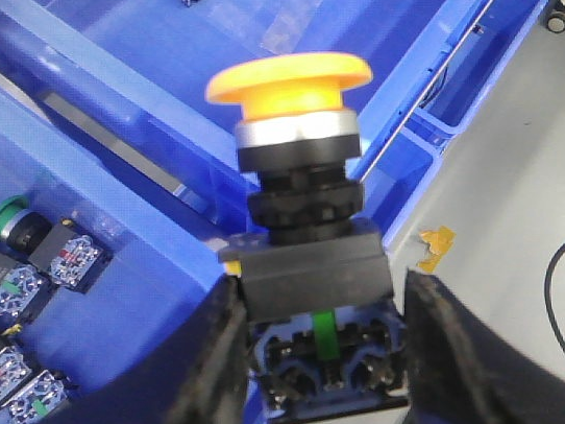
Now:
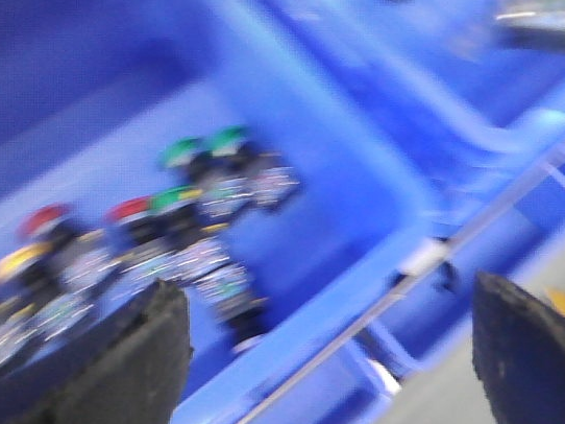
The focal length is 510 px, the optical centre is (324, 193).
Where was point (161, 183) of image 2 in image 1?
out of view
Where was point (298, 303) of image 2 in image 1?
hidden
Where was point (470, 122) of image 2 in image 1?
hidden
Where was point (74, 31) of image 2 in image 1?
out of view
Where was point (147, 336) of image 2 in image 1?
on the gripper
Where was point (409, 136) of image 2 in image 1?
[207, 188]
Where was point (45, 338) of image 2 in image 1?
out of view
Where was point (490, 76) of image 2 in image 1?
hidden
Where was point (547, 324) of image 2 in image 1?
on the gripper
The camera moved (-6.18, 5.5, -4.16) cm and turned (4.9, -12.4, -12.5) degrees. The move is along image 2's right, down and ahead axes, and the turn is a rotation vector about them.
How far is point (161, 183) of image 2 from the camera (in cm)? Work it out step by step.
Same point in image 1: out of view, so can't triangulate
Estimated depth ≈ 44.5 cm
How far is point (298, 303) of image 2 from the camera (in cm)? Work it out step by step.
Same point in image 1: hidden, so can't triangulate
Estimated depth ≈ 40.9 cm
